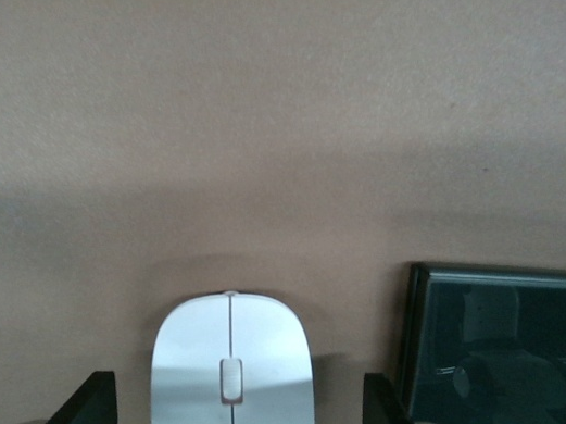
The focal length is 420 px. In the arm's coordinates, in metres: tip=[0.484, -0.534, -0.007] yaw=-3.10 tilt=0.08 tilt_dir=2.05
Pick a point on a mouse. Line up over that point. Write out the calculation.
Mouse: at (233, 375)
Going straight down, the gripper lands at: (239, 397)
Offset right in the picture: about -0.001 m
Offset up in the picture: about 0.020 m
Picture right, in the arm's axes = (cos(yaw), sin(yaw)) = (cos(-3.10), sin(-3.10)) = (-0.999, -0.042)
Picture up, in the arm's axes = (-sin(yaw), cos(yaw)) = (0.042, -0.999)
Move = offset right * picture right + offset up * picture up = -0.001 * (-0.999, -0.042) + 0.020 * (0.042, -0.999) = (0.002, -0.020) m
Goal = tip + move = (0.484, -0.534) + (0.002, -0.020) = (0.486, -0.554) m
Distance to move = sqrt(0.002^2 + (-0.020)^2) = 0.02010 m
Lined up before moving (within 0.02 m)? 0.02010 >= 0.02, so no
